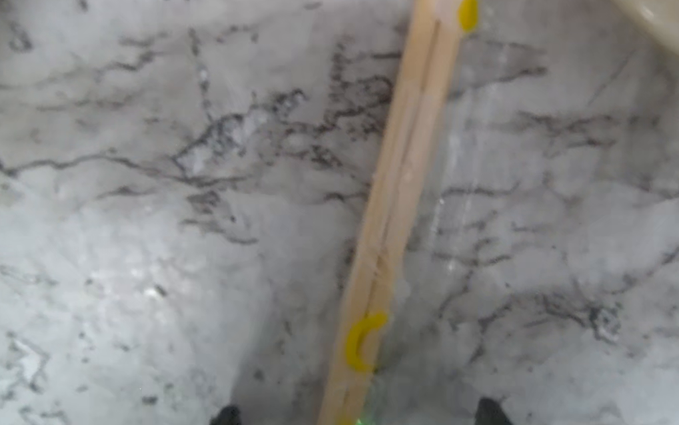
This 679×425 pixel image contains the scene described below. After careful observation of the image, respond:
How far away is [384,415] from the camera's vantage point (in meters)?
0.104

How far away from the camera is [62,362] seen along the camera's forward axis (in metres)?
0.095

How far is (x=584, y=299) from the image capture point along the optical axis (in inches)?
3.82

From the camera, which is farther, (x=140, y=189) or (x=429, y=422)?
(x=429, y=422)

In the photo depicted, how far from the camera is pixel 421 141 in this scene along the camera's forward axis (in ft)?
0.274

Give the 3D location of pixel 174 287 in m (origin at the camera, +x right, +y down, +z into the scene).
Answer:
(-0.032, 0.013, 0.091)

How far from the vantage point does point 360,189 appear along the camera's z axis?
0.086 m

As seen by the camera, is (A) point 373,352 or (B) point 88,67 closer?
(B) point 88,67

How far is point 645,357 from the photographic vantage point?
103 mm

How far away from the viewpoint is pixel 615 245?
0.093 meters

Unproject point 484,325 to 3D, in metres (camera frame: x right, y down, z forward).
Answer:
(0.032, 0.023, 0.098)

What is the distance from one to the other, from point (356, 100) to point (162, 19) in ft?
0.116

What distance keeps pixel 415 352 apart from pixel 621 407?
5.4cm

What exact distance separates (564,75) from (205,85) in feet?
0.216

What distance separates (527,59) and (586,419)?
8.2 cm

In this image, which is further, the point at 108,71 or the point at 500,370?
the point at 500,370

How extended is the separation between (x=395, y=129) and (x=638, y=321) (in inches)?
2.76

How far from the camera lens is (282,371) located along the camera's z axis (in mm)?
99

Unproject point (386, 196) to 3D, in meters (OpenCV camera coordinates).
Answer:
(0.009, -0.003, 0.087)

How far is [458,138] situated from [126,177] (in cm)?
6.2

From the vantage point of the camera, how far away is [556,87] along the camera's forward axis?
0.267 feet
